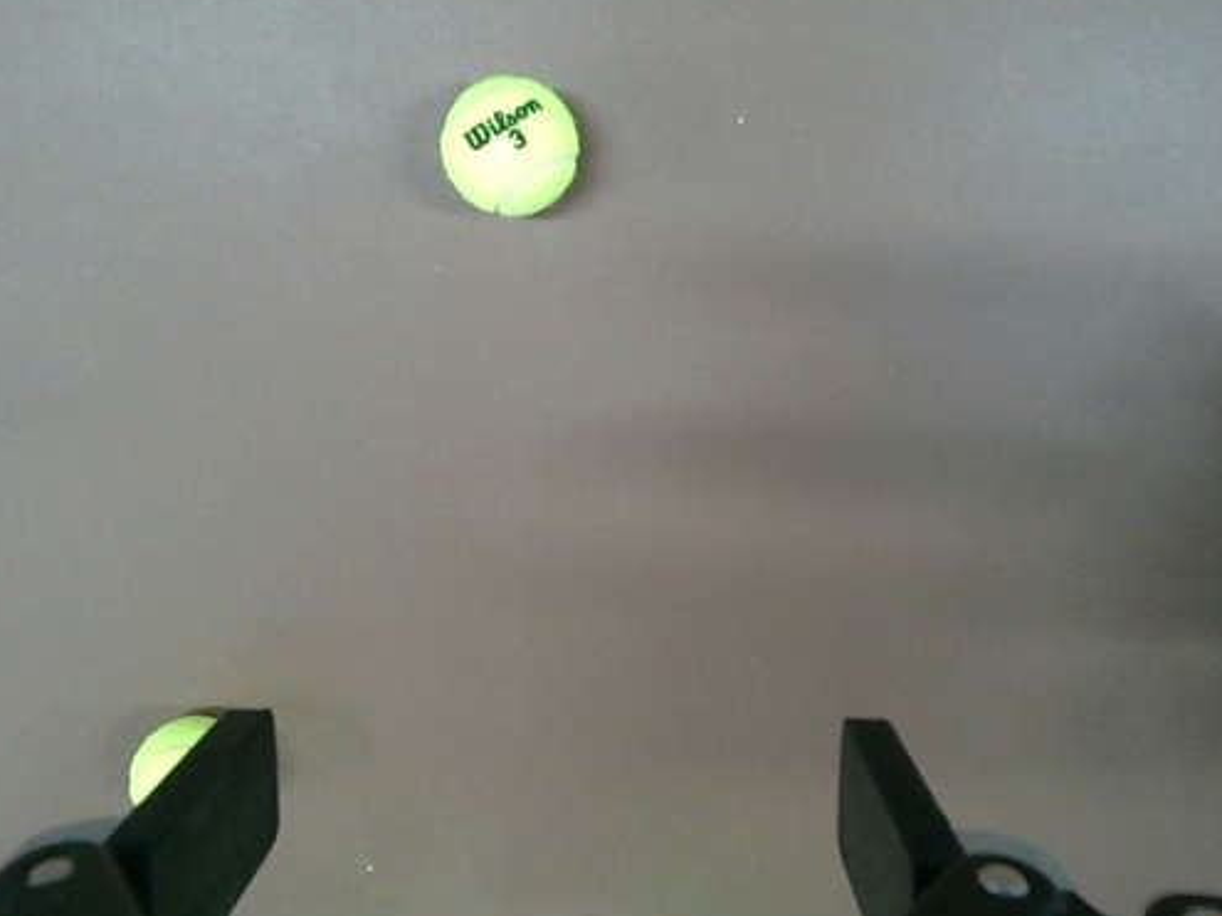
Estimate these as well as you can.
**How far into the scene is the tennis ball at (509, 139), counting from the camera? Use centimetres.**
45.6

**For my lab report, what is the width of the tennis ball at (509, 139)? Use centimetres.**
6.8

